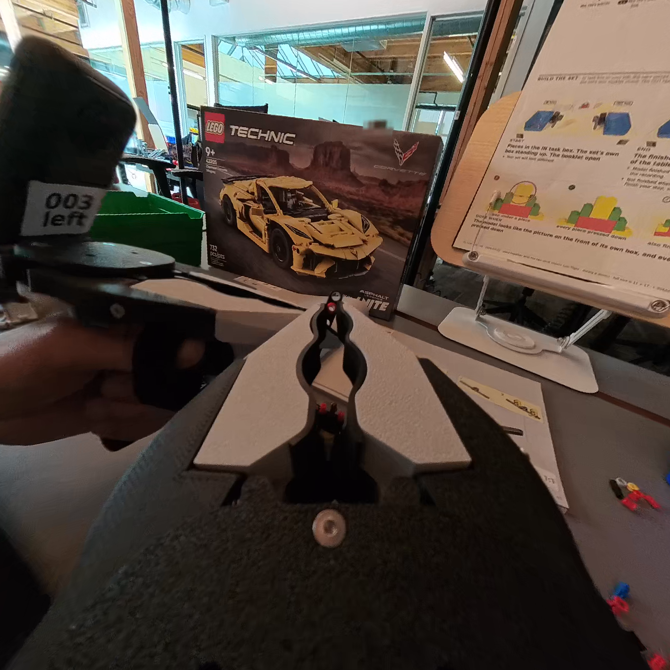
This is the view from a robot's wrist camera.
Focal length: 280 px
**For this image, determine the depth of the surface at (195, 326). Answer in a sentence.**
The surface at (195, 326) appears at a camera distance of 0.13 meters.

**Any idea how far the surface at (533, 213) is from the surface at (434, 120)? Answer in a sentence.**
Taking depth into account, the surface at (533, 213) and the surface at (434, 120) are 4.42 meters apart.

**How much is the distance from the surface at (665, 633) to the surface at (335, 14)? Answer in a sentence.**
The distance separating the surface at (665, 633) and the surface at (335, 14) is roughly 5.21 meters.

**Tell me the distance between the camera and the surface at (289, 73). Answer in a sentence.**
In this image, the depth of the surface at (289, 73) is roughly 4.20 meters.

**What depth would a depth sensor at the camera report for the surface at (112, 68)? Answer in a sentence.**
The camera sees the surface at (112, 68) at a depth of 4.45 meters.

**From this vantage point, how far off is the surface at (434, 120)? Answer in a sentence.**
The scene depth at the surface at (434, 120) is 3.72 meters.

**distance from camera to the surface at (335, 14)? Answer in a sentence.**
Along the camera's viewing axis, the surface at (335, 14) is 3.41 meters out.

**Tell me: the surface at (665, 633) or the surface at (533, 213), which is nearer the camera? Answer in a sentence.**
Comparing the surface at (665, 633) and the surface at (533, 213), the smaller distance from the camera belongs to the surface at (665, 633).

